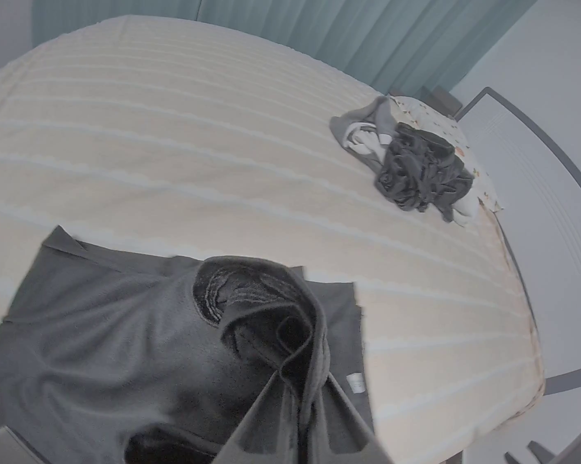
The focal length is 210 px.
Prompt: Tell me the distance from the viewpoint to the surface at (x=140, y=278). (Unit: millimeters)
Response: approx. 148 millimeters

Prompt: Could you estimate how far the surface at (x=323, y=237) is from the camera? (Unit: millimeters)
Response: approx. 264 millimeters

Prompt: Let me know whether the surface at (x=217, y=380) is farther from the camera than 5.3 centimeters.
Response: yes

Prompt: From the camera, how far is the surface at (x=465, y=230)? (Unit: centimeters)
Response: approx. 49.4 centimeters

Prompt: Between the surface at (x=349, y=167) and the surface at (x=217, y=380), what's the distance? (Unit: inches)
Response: approx. 15.1 inches

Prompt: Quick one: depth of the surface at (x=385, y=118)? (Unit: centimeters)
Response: approx. 40.2 centimeters

